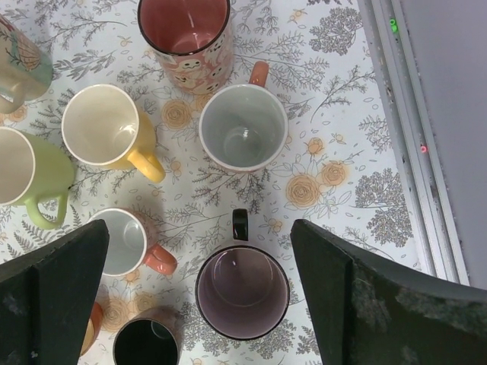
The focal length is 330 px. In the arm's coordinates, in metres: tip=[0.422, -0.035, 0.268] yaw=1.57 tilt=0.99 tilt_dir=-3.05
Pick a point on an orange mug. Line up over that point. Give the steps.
Orange mug: pixel (125, 239)
Going straight down, the gripper lands at: (230, 224)
Offset right in the image ~ -0.130 m
Offset up in the image ~ -0.018 m
Image right, in the arm's axes = (cos(yaw), sin(yaw)) = (cos(1.57), sin(1.57)) = (0.001, 1.000)
Image up, in the arm's axes = (-sin(yaw), cos(yaw)) = (-1.000, 0.001)
Move = offset right * image right + offset up * image up = -0.130 * (0.001, 1.000) + (-0.018) * (-1.000, 0.001) = (0.018, -0.130) m
New position = tip + move = (0.422, -0.035) + (0.018, -0.130) = (0.440, -0.165) m
Length of the move = sqrt(0.018**2 + (-0.130)**2) = 0.131 m
Lined up before the move (within 0.02 m)? 0.131 >= 0.02, so no
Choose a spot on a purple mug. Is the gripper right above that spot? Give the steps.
Purple mug: pixel (241, 283)
Going straight down, the gripper lands at: (230, 224)
Offset right in the image ~ 0.013 m
Offset up in the image ~ -0.068 m
Image right, in the arm's axes = (cos(yaw), sin(yaw)) = (cos(1.57), sin(1.57)) = (0.001, 1.000)
Image up, in the arm's axes = (-sin(yaw), cos(yaw)) = (-1.000, 0.001)
Move = offset right * image right + offset up * image up = 0.013 * (0.001, 1.000) + (-0.068) * (-1.000, 0.001) = (0.068, 0.013) m
New position = tip + move = (0.422, -0.035) + (0.068, 0.013) = (0.490, -0.022) m
Length of the move = sqrt(0.068**2 + 0.013**2) = 0.069 m
Lined up (within 0.02 m)? 0.069 >= 0.02, so no
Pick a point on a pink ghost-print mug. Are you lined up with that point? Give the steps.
Pink ghost-print mug: pixel (185, 26)
Going straight down, the gripper lands at: (230, 224)
Offset right in the image ~ -0.046 m
Offset up in the image ~ 0.232 m
Image right, in the arm's axes = (cos(yaw), sin(yaw)) = (cos(1.57), sin(1.57)) = (0.001, 1.000)
Image up, in the arm's axes = (-sin(yaw), cos(yaw)) = (-1.000, 0.001)
Move = offset right * image right + offset up * image up = -0.046 * (0.001, 1.000) + 0.232 * (-1.000, 0.001) = (-0.232, -0.046) m
New position = tip + move = (0.422, -0.035) + (-0.232, -0.046) = (0.190, -0.081) m
Length of the move = sqrt((-0.232)**2 + (-0.046)**2) = 0.237 m
Lined up (within 0.02 m)? 0.237 >= 0.02, so no
